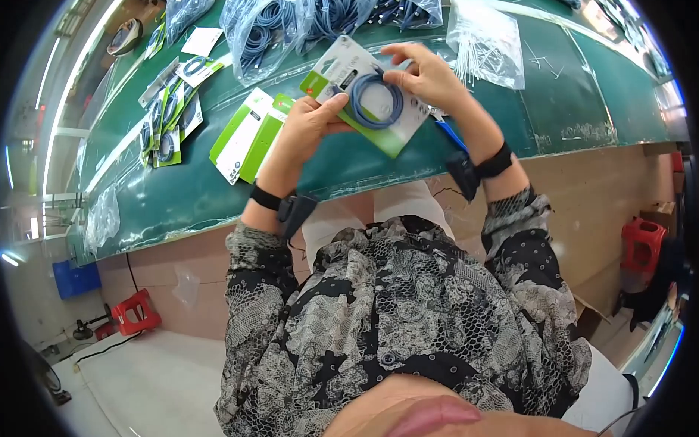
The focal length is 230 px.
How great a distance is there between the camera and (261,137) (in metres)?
0.401

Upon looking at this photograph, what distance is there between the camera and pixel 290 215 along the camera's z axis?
310 millimetres

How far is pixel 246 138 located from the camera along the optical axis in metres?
0.409

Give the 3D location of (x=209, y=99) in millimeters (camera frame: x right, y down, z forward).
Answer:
(-363, -307, 452)

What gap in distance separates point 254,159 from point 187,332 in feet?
7.036

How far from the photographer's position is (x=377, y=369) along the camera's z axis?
0.549ft

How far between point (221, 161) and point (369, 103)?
1.090 ft

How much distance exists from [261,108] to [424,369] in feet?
1.591

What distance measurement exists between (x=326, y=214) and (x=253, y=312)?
39.6 cm

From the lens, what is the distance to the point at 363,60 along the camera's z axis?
0.257 m

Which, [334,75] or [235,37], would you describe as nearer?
[334,75]

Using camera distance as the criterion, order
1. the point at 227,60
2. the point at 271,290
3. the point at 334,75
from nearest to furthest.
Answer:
the point at 334,75 < the point at 271,290 < the point at 227,60

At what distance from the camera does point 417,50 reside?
8.94 inches

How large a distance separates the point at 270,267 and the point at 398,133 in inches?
11.17

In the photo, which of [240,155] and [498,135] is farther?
[240,155]

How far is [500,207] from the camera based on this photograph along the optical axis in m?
0.282

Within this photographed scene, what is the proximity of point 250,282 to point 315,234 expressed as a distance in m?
0.337

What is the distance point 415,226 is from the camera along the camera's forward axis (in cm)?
47.8

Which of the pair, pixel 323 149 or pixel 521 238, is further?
pixel 323 149

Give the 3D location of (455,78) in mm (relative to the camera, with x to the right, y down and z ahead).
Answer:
(128, -169, 217)

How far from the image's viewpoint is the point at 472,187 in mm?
303

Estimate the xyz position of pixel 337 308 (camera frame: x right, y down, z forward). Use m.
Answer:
(-0.013, 0.096, 0.229)

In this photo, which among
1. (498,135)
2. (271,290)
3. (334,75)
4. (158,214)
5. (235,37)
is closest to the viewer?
(498,135)
